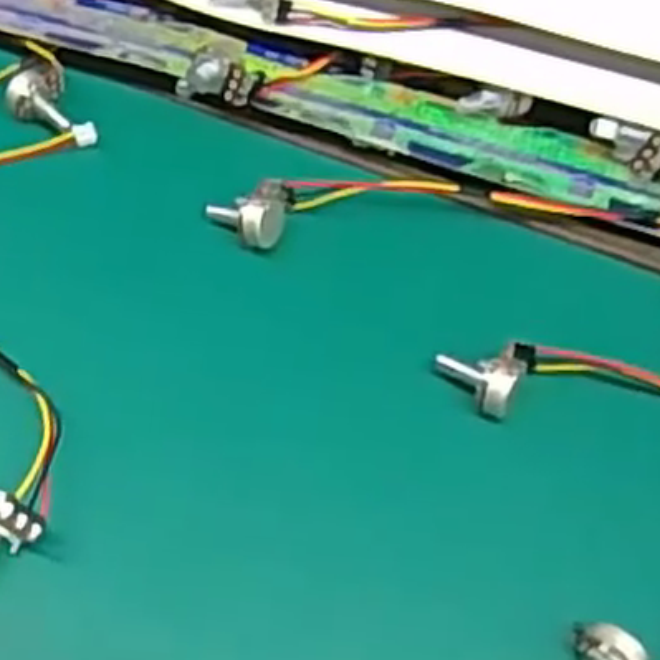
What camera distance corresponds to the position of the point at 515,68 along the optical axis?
15.30 inches

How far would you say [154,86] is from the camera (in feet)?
1.29

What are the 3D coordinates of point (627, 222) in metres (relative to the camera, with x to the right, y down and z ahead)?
(0.093, -0.034, 0.374)

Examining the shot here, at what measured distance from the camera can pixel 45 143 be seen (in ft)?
1.27

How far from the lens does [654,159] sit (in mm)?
379

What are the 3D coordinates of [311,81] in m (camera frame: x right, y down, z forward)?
(-0.006, -0.085, 0.396)

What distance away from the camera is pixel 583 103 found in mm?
385

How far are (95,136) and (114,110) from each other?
12 millimetres

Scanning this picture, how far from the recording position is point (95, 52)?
393 millimetres

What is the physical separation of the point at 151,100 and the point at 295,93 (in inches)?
1.98

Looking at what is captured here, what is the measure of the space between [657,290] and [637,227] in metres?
0.02

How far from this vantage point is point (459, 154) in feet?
1.25

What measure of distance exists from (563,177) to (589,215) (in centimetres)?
1.6

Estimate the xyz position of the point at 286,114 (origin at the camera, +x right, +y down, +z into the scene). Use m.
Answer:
(-0.014, -0.072, 0.386)

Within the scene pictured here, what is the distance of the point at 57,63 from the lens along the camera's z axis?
39.2 centimetres

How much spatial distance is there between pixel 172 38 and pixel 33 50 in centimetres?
4.9

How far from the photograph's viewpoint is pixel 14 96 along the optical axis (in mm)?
384
